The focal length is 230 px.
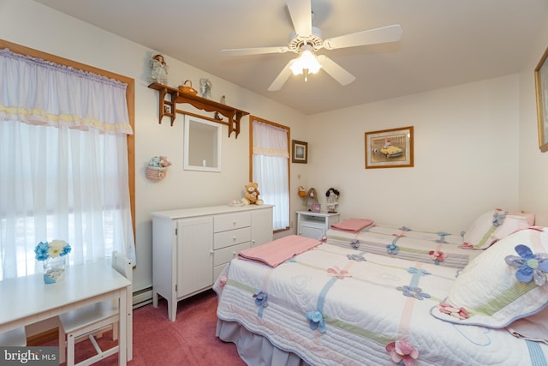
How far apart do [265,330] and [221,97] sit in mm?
2542

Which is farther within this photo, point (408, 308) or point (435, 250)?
point (435, 250)

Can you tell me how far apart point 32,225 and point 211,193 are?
1.54 m

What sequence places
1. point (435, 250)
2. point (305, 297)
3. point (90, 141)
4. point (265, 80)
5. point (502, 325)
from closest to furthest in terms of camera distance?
point (502, 325) → point (305, 297) → point (90, 141) → point (435, 250) → point (265, 80)

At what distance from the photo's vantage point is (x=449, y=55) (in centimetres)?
229

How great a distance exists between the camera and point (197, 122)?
2658 mm

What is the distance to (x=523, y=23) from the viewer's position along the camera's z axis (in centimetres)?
182

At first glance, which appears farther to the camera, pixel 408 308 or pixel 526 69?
pixel 526 69

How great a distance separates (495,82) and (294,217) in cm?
319

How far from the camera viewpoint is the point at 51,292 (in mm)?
1331

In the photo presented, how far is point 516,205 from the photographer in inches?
105

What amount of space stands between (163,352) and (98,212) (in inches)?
48.1

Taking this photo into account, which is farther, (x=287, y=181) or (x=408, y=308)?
(x=287, y=181)

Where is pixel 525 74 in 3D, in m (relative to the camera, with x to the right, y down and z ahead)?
(2.63, -1.14, 2.42)

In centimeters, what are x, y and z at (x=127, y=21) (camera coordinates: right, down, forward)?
(-119, -131, 188)

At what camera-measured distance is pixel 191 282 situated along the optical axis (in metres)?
2.13

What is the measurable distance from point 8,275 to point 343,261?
235 centimetres

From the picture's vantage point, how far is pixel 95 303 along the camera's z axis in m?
1.53

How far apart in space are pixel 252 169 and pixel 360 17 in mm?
2132

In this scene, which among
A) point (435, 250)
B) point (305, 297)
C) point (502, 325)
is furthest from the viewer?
point (435, 250)

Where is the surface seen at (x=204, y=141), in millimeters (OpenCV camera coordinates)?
(-836, -492, 2773)

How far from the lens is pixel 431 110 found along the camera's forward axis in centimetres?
317

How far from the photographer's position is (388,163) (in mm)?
3500
